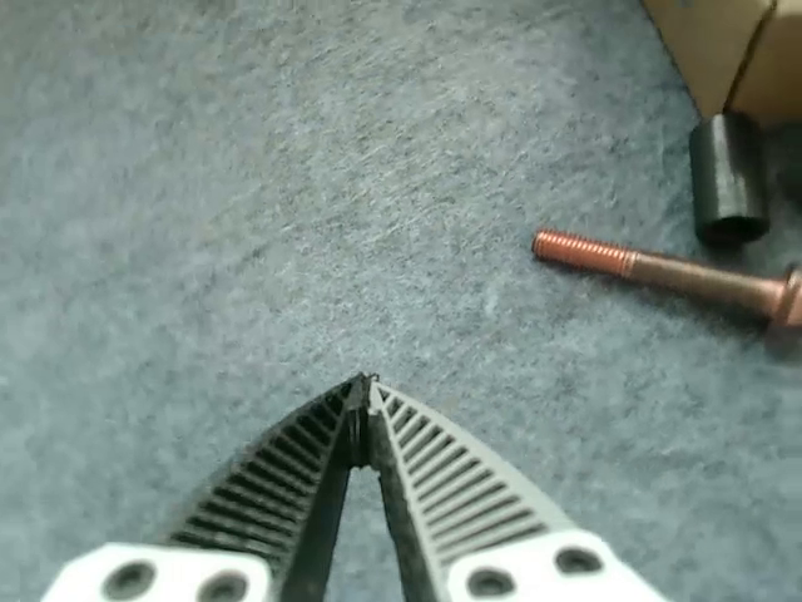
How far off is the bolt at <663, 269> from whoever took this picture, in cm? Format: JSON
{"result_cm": 15.5}

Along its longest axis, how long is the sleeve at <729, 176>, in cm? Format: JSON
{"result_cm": 3.8}

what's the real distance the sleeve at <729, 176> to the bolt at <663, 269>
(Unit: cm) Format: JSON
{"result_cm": 3.1}

